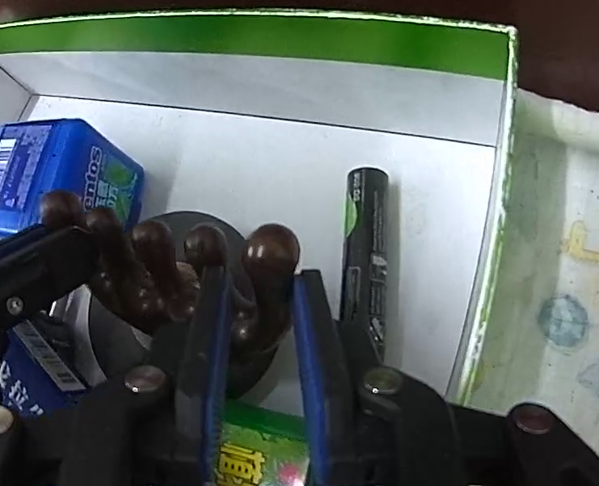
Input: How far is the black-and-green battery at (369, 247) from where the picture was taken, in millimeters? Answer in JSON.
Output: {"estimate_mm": 168}
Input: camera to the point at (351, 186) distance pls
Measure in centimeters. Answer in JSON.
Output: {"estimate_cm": 17.8}
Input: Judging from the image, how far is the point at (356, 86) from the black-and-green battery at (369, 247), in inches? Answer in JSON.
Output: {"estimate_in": 2.3}
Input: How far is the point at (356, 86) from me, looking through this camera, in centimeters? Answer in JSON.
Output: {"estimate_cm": 17.0}
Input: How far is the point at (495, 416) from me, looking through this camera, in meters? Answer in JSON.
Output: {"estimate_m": 0.080}
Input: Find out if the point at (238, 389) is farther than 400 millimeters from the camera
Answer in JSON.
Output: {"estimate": false}
